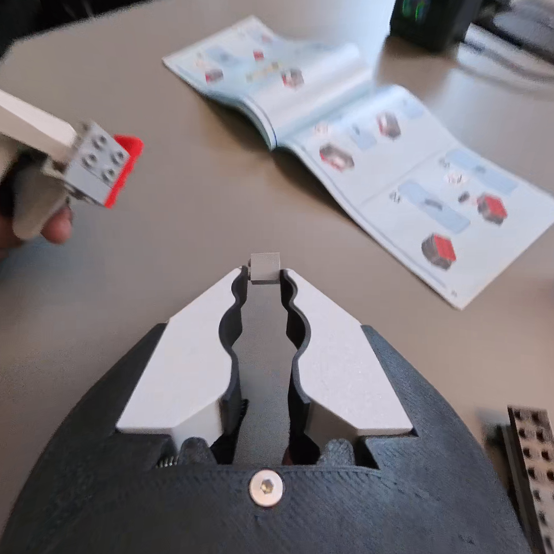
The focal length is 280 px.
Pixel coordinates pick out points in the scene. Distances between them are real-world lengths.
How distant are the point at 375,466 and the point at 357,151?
22.9 cm

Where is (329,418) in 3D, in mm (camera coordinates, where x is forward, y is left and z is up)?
(65, -12, -34)

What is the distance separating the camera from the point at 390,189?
0.742 feet

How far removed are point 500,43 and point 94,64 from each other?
44.6 cm

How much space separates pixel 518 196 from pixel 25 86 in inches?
18.90

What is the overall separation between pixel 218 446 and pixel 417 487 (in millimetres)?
116

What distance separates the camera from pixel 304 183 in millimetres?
234

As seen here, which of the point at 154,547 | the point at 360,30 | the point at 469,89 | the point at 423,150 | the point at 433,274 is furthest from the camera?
the point at 360,30

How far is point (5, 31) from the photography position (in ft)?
0.594

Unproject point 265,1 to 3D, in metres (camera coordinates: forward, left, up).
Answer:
(0.390, 0.017, 0.352)

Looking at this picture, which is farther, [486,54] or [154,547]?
[486,54]

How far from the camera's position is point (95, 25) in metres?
0.366

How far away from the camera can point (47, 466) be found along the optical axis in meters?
0.052

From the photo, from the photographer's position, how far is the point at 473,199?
8.76 inches

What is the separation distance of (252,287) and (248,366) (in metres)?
0.052

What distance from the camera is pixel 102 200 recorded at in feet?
0.371

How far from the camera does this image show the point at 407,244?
203 millimetres

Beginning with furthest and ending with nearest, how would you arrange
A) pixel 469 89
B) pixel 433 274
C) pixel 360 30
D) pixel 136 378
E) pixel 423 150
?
pixel 360 30 → pixel 469 89 → pixel 423 150 → pixel 433 274 → pixel 136 378

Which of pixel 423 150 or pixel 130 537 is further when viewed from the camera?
pixel 423 150

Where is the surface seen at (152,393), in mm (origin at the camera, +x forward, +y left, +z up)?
(68, 32, -30)

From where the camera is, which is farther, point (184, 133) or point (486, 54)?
point (486, 54)

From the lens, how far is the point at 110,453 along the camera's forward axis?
0.055 meters

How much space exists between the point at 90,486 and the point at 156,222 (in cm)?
19.3
